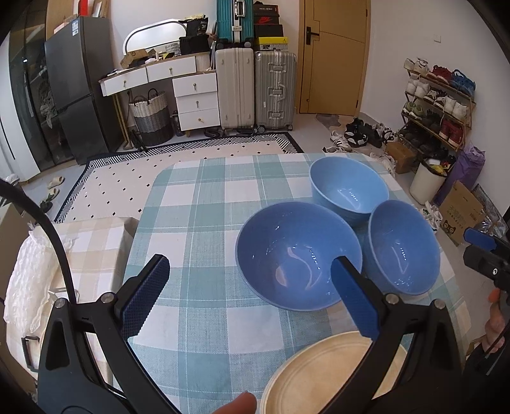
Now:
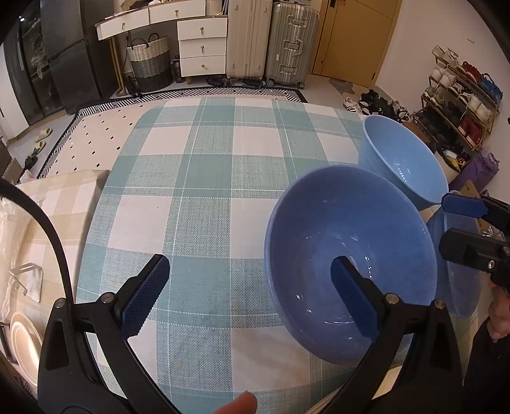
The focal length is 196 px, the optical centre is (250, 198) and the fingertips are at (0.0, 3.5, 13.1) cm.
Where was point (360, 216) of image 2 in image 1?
[305, 232]
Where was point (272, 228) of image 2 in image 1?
[238, 246]
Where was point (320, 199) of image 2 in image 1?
[272, 223]
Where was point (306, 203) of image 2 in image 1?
[262, 226]
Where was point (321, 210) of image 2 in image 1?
[275, 230]
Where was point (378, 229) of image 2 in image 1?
[319, 239]
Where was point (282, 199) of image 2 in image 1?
[243, 227]
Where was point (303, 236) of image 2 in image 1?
[265, 249]
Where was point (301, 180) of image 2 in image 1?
[257, 213]
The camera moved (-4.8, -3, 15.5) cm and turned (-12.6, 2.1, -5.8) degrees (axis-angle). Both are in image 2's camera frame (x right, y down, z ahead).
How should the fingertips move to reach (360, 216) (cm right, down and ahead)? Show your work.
Match in image 1: (305, 232)
Lens distortion: too large to triangulate
Depth ≈ 21.6 cm
Right of the camera ≈ 13.8 cm
Down from the camera ≈ 2.2 cm
From the fingertips = (right, down, depth) − fingertips = (13.8, 2.2, 21.6) − (0.0, 3.5, 13.1) = (13.8, -1.3, 8.5) cm
Is that point where the fingertips would close? no
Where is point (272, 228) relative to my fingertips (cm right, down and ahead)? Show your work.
Match in image 1: (238, 246)
Lens distortion: small
Without the rotation = (238, 246) rotated by (12.6, -2.1, 5.8) degrees = (229, 200)
Shift in x = 229 − 272 = -43 px
Pixels from centre = 229 − 250 = -21 px
Depth = (focal length × move right − pixels from centre × move ahead) / shift = (196 × (-4.8) − (-21) × 15.5) / (-43) = (-940.8 − (-325.5)) / (-43) = -615.3 / (-43) = 14.3 cm
Right of the camera = (x − centre x) × depth / focal length = (272 − 250) × 14.3 / 196 = 1.6 cm
Down from the camera = (y − centre y) × depth / focal length = (228 − 198) × 14.3 / 196 = 2.2 cm
From the fingertips = (right, down, depth) − fingertips = (1.6, 2.2, 14.3) − (0.0, 3.5, 13.1) = (1.6, -1.3, 1.2) cm
Is that point where the fingertips would close? no
